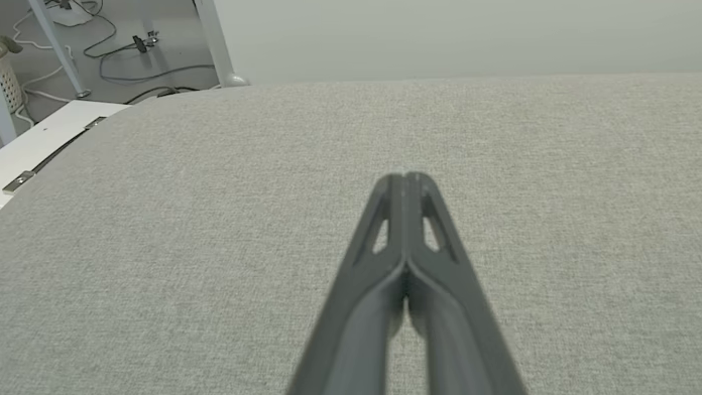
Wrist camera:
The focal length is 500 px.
Query: From the camera, how far is the white box @ 6,172, in mm? Tell me briefly.
Result: From the viewpoint of this photo, the white box @ 6,172 is 759 mm away.
Query: From the camera, how far is the point at 27,135, in mm? Tell me briefly.
Result: From the viewpoint of this photo, the point at 27,135 is 856 mm away.
Query: From the camera, how far is the point at 77,369, in mm? Tell me briefly.
Result: From the viewpoint of this photo, the point at 77,369 is 259 mm away.
Query: From the camera, how far is the point at 73,38, in mm? Tell me briefly.
Result: From the viewpoint of this photo, the point at 73,38 is 1660 mm away.
Query: From the camera, how far is the point at 497,5, in mm? Tell me briefly.
Result: From the viewpoint of this photo, the point at 497,5 is 603 mm away.
